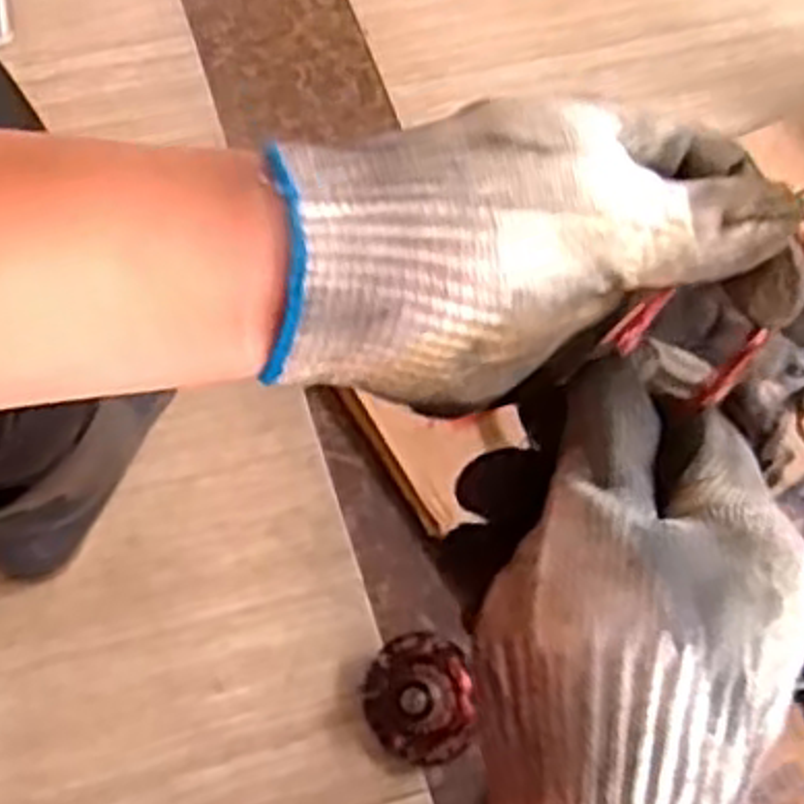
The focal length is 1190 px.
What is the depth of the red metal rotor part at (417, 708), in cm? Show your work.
Opposite edges: (421, 629), (420, 769)
Real size ≈ 8.7 cm
Size in the image = √((421 − 420)² + (769 − 629)²) = 140 px
Depth = focal length × real size ÷ size in the image = 1190 × 8.7 ÷ 140 = 74.0 cm
